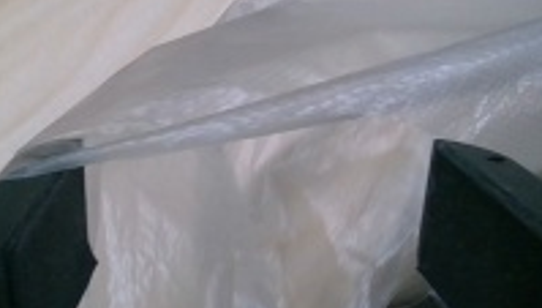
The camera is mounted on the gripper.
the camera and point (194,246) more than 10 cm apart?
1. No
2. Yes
2
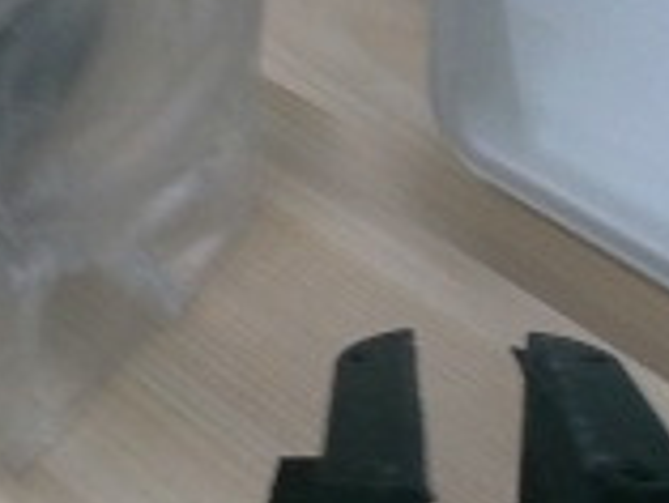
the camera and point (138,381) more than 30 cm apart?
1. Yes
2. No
2
